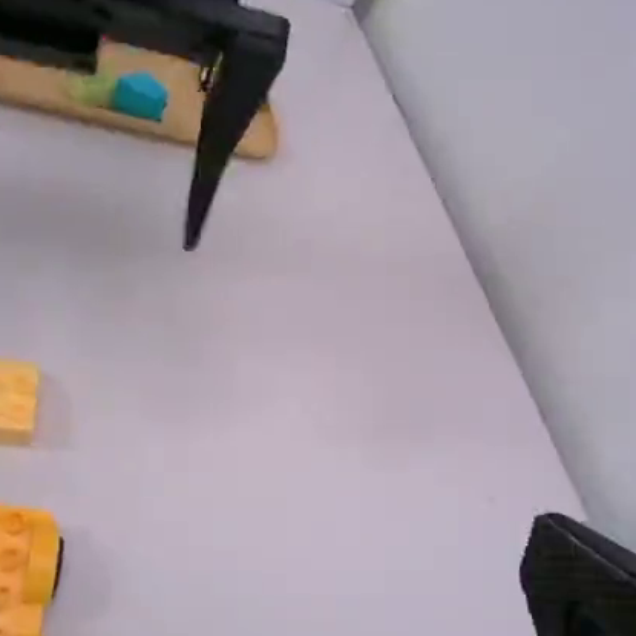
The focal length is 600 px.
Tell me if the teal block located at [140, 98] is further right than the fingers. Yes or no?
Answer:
no
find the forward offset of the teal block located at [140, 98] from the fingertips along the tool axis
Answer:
about 17.1 in
